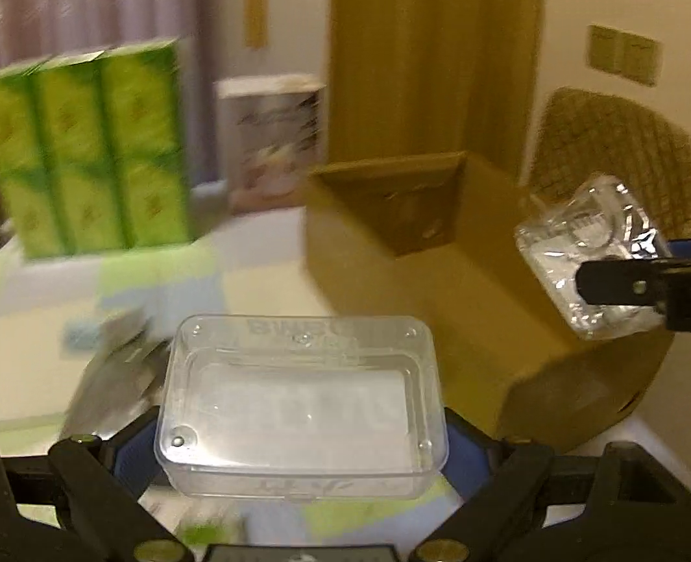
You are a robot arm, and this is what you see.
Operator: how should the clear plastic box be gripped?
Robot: hold it by opposite sides with gentle, even pressure so the thin plastic doesn't crack or slip.
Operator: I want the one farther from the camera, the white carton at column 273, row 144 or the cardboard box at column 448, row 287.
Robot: white carton
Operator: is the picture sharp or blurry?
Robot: it's fairly blurry, especially in the background, as if the camera was moving.
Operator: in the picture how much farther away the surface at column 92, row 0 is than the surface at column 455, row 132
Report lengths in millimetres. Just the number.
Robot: 181
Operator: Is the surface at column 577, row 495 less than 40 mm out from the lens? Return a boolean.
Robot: False
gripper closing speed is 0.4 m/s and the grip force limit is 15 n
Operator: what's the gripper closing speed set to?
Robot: 0.4 m/s
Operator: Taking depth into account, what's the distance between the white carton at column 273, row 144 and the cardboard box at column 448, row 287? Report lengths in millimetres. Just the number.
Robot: 303
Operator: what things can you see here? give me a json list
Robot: ["clear plastic box", "open brown cardboard box", "stack of green boxes", "white box with a picture on the front", "clear plastic packet", "black gripper parts", "table", "wall switches", "curtain"]
